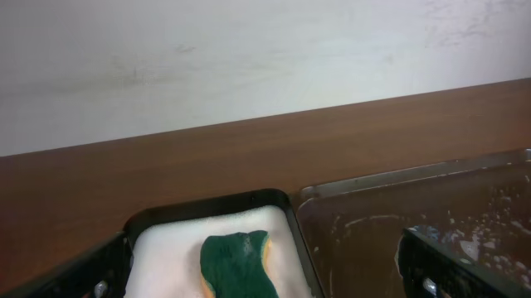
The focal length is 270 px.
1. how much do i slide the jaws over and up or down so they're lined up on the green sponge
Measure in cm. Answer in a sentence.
You'd go 2.9 cm to the left and 13.0 cm down.
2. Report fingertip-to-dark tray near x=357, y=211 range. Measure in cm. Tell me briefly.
Looks like 27.0 cm.
